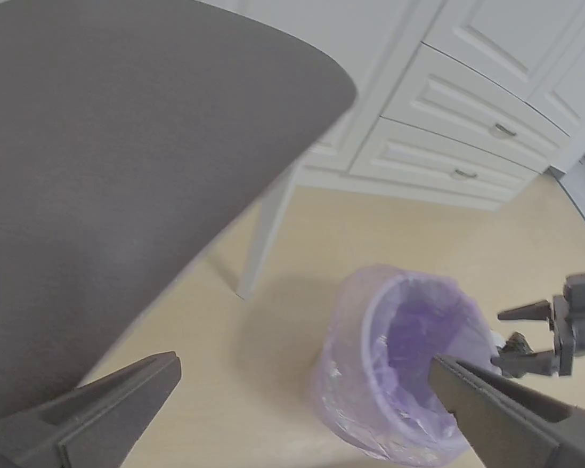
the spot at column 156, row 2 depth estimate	18.2 centimetres
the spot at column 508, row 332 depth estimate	66.4 centimetres
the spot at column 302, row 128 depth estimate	13.3 centimetres
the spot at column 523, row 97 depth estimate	52.6 centimetres
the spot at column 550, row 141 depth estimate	67.0 centimetres
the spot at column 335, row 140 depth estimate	61.6 centimetres
